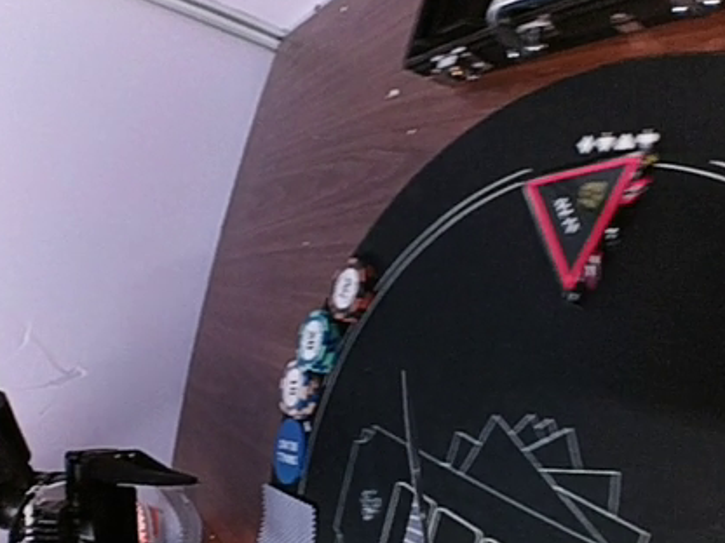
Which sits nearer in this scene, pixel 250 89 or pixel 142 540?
pixel 142 540

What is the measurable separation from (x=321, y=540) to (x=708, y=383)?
0.868 feet

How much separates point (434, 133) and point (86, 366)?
575 mm

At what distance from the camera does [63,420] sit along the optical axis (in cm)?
69.8

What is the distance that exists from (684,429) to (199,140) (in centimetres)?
71.7

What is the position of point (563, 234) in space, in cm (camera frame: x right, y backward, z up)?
(8.2, -23.2, 1.6)

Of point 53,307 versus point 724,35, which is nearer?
point 724,35

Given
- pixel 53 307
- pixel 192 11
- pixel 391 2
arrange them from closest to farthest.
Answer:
pixel 391 2 → pixel 53 307 → pixel 192 11

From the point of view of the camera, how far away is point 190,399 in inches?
26.45

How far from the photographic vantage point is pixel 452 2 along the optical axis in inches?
13.53

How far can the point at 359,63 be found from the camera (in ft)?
1.628

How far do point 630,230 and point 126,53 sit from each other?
714 mm

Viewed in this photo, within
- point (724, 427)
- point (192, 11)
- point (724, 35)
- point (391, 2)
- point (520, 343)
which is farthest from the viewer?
point (192, 11)

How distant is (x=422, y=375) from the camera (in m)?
0.305

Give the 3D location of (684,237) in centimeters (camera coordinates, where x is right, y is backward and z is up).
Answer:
(11.6, -19.3, 1.4)

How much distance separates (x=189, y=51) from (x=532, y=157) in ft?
2.079

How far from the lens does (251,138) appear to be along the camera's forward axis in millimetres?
724

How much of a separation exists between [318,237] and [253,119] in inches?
13.17

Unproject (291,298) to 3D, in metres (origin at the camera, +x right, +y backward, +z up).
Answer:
(-0.057, -0.480, -0.022)

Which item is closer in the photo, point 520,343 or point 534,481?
point 534,481

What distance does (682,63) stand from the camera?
0.209 m

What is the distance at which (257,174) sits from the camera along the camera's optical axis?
2.146ft

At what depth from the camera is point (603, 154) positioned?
0.775ft
